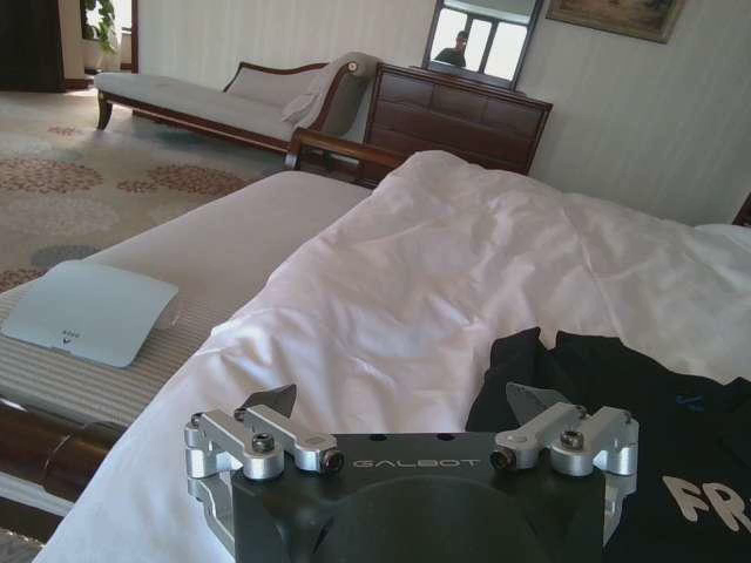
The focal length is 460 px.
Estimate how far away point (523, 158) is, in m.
3.026
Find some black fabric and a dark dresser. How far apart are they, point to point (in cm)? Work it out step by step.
Black fabric: pixel (695, 419), depth ≈ 51.0 cm
Dark dresser: pixel (424, 110), depth ≈ 303.6 cm
Gap in the image plane ≈ 130.9 cm
Depth gap = 303.6 − 51.0 = 252.6 cm
Straight-line distance = √(gap in the image plane² + depth gap²) = √(130.9² + 252.6²) = 284.5 cm
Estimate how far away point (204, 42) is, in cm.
362.4
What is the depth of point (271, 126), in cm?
304.6
